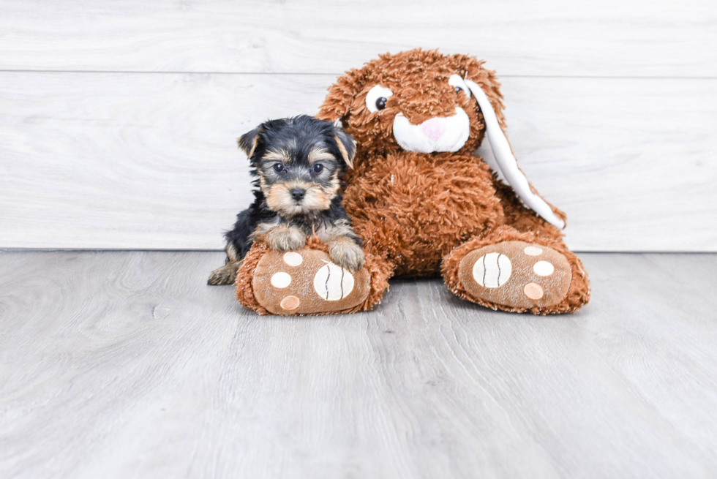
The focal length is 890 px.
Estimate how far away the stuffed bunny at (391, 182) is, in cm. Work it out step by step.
Edge pixels: (235, 281), (589, 281)
Actual size ≈ 38.1 cm
Size in pixels = 589 − 235 = 354 px
Depth = focal length × actual size ÷ size in pixels = 890 × 38.1 ÷ 354 = 95.8 cm
